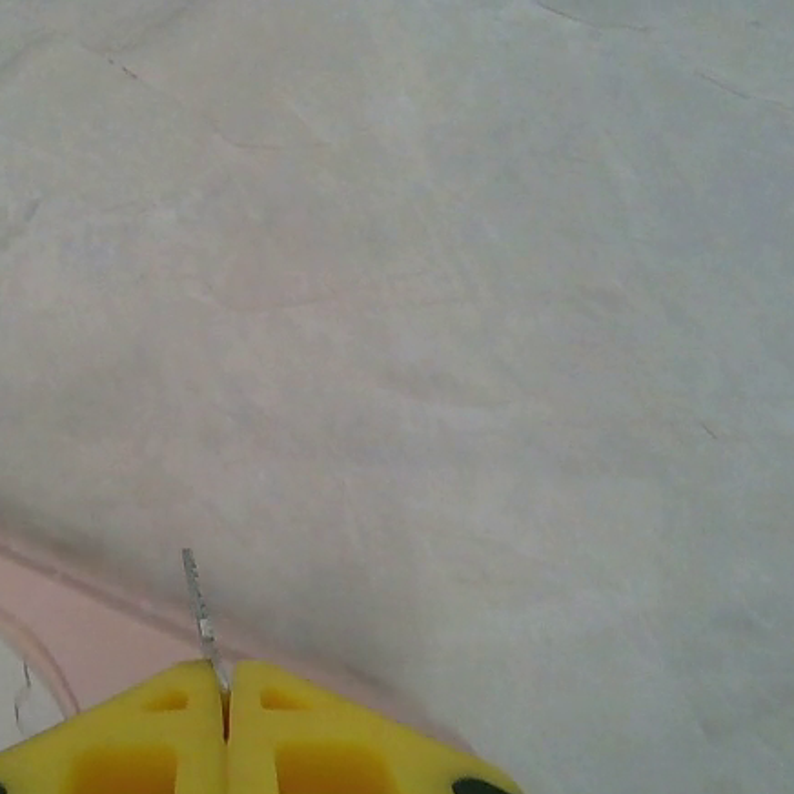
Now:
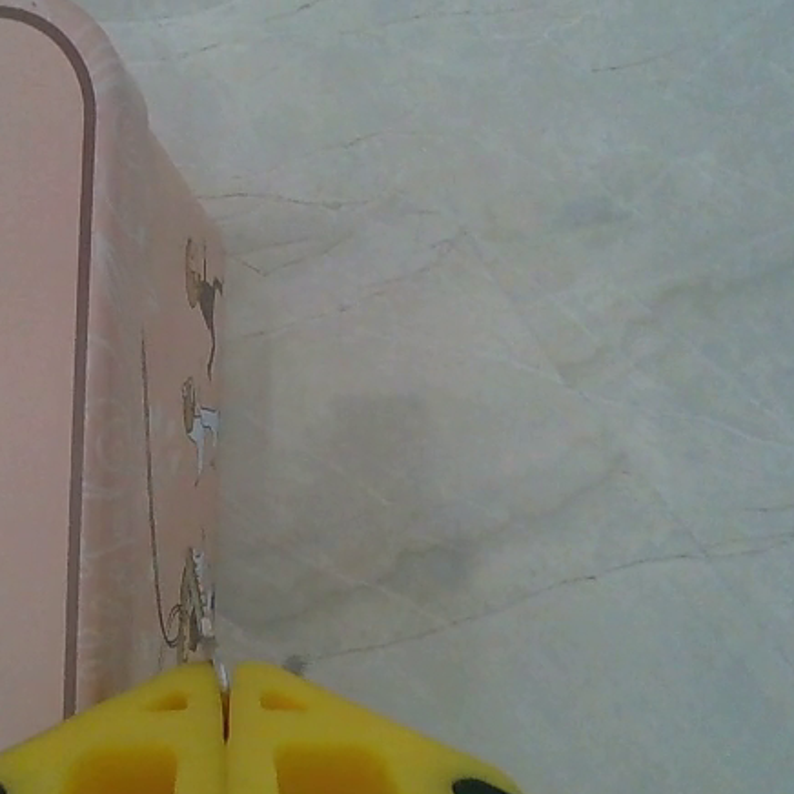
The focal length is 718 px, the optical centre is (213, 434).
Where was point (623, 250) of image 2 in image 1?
[750, 651]
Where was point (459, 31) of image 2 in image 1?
[650, 471]
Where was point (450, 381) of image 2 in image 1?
[616, 715]
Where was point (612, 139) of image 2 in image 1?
[749, 572]
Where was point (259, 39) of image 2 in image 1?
[509, 438]
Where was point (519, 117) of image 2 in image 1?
[686, 540]
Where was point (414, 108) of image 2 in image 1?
[613, 515]
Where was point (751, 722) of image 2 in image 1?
out of view
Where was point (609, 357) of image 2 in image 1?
[734, 726]
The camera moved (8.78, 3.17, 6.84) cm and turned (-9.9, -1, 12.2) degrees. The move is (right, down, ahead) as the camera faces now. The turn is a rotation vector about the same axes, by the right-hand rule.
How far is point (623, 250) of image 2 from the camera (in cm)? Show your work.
Match in image 1: (750, 651)
Lens distortion: small
Corrected for the turn = (750, 651) rotated by (9.9, 1, -12.2) degrees = (778, 407)
Disparity in y = 407 - 250 = 157 px
Pixels from centre = 407 - 434 = -27 px
Depth = (focal length * move down - pixels from centre * move ahead) / disparity = (718 * 3.17 - (-27) * 6.84) / 157 = (2276.06 - (-184.68)) / 157 = 2460.74 / 157 = 15.7 cm
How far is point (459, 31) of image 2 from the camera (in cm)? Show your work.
Match in image 1: (650, 471)
Lens distortion: small
Corrected for the turn = (650, 471) rotated by (9.9, 1, -12.2) degrees = (660, 249)
Disparity in y = 249 - 31 = 218 px
Pixels from centre = 249 - 434 = -185 px
Depth = (focal length * move down - pixels from centre * move ahead) / disparity = (718 * 3.17 - (-185) * 6.84) / 218 = (2276.06 - (-1265.4)) / 218 = 3541.46 / 218 = 16.2 cm
